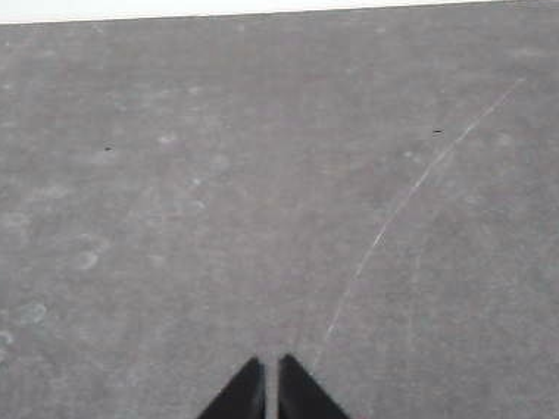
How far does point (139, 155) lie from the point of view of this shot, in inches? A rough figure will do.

17

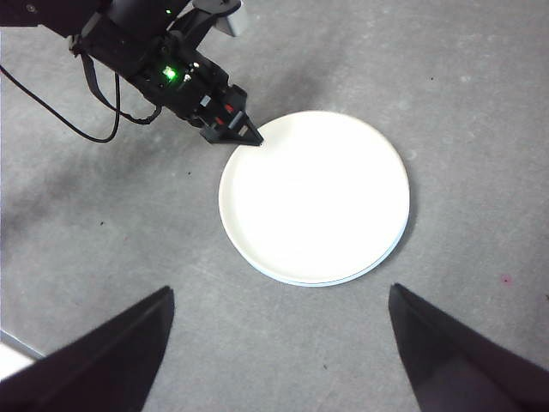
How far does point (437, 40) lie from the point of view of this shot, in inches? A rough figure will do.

21

